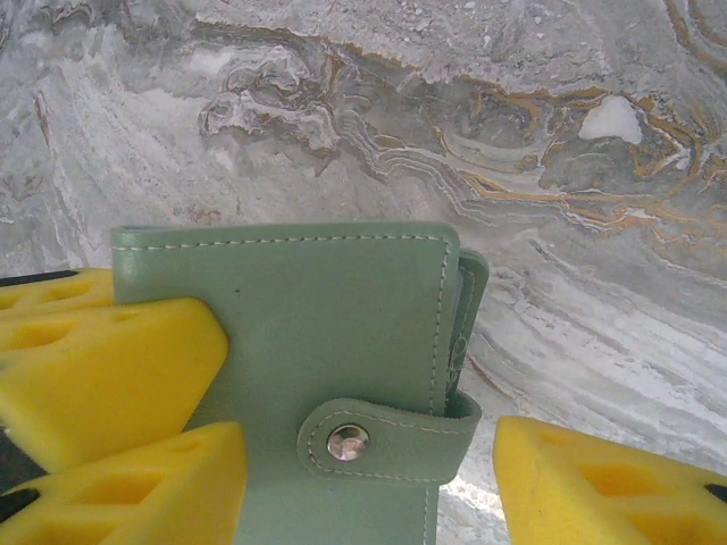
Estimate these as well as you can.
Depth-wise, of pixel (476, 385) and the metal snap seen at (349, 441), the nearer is the metal snap seen at (349, 441).
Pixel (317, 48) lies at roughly 23 cm from the camera.
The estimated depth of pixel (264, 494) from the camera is 11 cm.
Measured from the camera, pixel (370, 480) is 11 cm away.
